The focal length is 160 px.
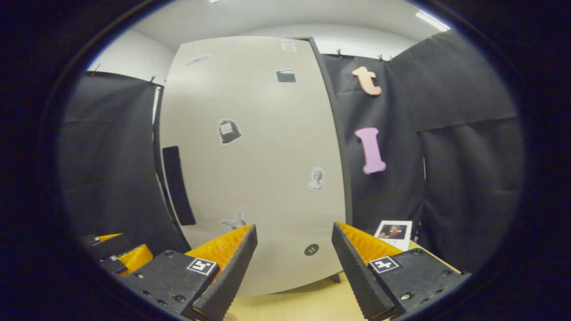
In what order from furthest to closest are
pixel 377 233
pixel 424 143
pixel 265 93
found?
pixel 424 143
pixel 377 233
pixel 265 93

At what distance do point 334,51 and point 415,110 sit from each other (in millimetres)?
733

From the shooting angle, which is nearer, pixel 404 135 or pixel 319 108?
pixel 319 108

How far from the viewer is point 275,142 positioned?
0.859 feet

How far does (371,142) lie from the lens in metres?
0.832

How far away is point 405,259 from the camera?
5.3 cm

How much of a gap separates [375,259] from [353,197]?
2.851 feet

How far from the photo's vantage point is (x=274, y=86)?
0.262m

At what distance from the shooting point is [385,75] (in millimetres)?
803

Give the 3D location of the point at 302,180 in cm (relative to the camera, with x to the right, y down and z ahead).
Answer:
(3.0, 3.9, 27.7)

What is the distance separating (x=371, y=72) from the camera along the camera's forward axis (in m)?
0.803

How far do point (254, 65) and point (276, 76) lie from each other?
0.170 ft

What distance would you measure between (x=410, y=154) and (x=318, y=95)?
0.950 metres

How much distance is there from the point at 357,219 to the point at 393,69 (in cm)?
127.7

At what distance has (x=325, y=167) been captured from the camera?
29.3 cm

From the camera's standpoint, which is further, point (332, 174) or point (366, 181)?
point (366, 181)

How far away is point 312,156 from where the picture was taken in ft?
0.933

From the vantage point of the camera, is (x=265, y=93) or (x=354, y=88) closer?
(x=265, y=93)

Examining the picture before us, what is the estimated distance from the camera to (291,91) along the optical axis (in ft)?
0.897

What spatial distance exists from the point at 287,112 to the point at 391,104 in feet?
3.094

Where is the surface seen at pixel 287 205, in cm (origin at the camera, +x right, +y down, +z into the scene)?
(0.4, 9.1, 26.6)

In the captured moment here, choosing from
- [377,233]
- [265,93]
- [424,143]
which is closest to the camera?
[265,93]

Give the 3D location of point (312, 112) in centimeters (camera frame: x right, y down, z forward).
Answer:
(5.2, -10.6, 28.7)
